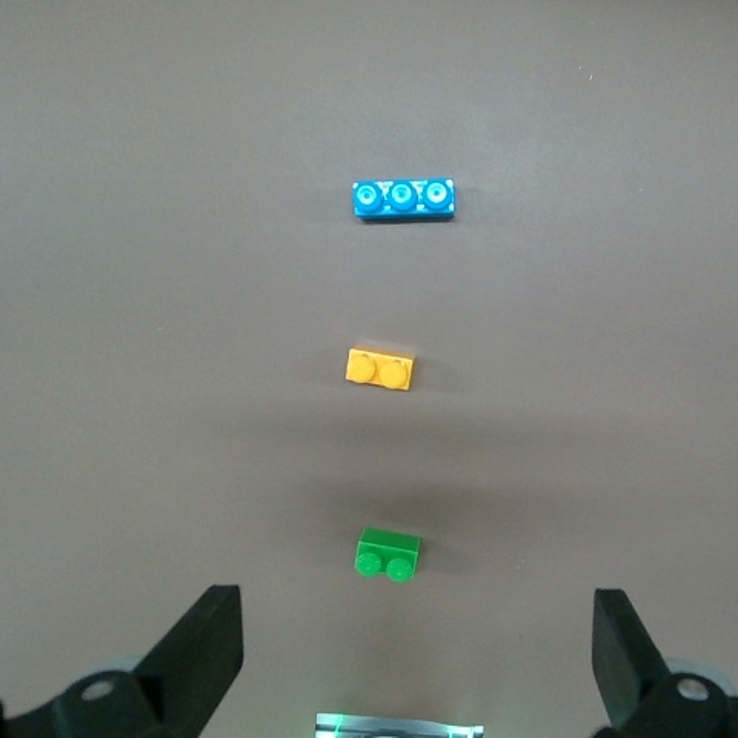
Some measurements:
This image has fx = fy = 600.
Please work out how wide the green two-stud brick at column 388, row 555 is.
Roughly 0.062 m.
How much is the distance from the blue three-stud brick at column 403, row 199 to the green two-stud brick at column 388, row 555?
Around 0.355 m, point to point.
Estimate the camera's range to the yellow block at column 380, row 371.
About 0.576 m from the camera.
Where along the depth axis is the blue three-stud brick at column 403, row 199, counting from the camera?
0.547 m, roughly.
